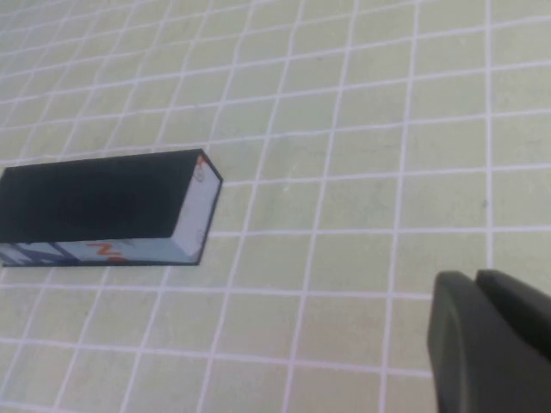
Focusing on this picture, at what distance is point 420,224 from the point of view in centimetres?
29.9

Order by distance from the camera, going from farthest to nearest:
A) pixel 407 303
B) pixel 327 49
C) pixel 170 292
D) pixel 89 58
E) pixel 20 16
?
pixel 20 16 → pixel 89 58 → pixel 327 49 → pixel 170 292 → pixel 407 303

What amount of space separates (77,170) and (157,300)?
0.117m

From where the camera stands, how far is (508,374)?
0.069 meters

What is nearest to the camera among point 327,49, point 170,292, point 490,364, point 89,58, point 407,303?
point 490,364

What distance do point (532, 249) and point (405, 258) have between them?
0.206 ft

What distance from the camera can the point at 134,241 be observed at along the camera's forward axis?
32.8cm

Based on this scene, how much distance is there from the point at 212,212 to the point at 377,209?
0.114m

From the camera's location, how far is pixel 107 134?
0.469 m

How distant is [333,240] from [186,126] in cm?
18.1

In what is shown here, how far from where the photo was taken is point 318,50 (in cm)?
41.3

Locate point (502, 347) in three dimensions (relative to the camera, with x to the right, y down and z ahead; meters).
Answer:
(0.034, 0.019, 0.079)

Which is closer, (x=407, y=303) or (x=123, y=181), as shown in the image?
(x=407, y=303)

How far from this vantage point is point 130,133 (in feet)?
1.497

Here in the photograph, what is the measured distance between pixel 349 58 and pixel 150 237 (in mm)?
202

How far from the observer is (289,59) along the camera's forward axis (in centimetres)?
42.1

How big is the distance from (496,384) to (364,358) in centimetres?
21.1

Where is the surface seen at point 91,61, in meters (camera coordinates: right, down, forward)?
(-0.190, -0.164, 0.550)

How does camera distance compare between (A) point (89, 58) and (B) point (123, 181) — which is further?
(A) point (89, 58)

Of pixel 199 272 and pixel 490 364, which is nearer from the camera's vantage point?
pixel 490 364

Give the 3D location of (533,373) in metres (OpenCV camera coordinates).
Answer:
(0.034, 0.021, 0.069)

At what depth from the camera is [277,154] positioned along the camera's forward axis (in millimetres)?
370

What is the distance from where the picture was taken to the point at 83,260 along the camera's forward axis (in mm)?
366
